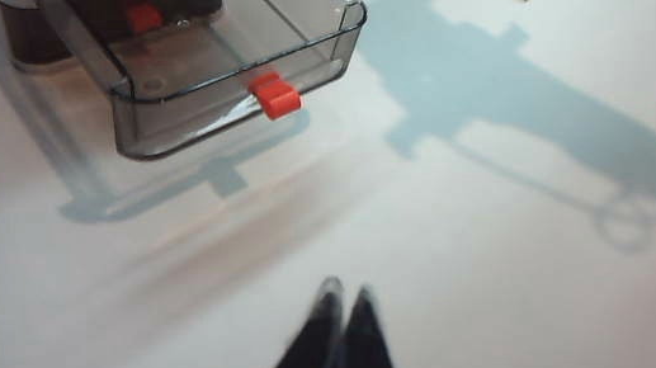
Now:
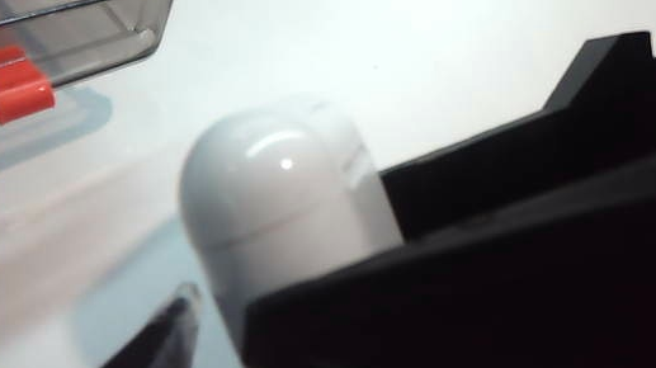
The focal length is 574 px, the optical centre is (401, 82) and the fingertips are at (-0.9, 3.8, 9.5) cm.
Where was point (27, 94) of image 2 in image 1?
[287, 100]
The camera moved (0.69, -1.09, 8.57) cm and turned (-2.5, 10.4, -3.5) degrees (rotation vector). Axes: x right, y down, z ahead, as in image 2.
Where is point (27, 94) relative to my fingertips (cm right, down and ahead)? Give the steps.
Match in image 1: (287, 100)
Lens distortion: small
With the camera's turn undone = (287, 100) rotated by (2.5, -10.4, 3.5) degrees = (173, 65)
Shift in x = 173 - 27 = 146 px
Pixels from centre = 173 - 401 = -228 px
Depth = (focal length * move right - pixels from centre * move ahead) / shift = (574 * 0.69 - (-228) * 8.57) / 146 = (396.06 - (-1953.96)) / 146 = 2350.02 / 146 = 16.1 cm
Right of the camera = (x - centre x) * depth / focal length = (27 - 401) * 16.1 / 574 = -10.5 cm
Down from the camera = (y - centre y) * depth / focal length = (94 - 82) * 16.1 / 574 = 0.3 cm
Offset = (right, down, depth) - fingertips = (-10.5, 0.3, 16.1) - (-0.9, 3.8, 9.5) = (-9.6, -3.5, 6.6) cm
Would closing now pinch that exact spot? no
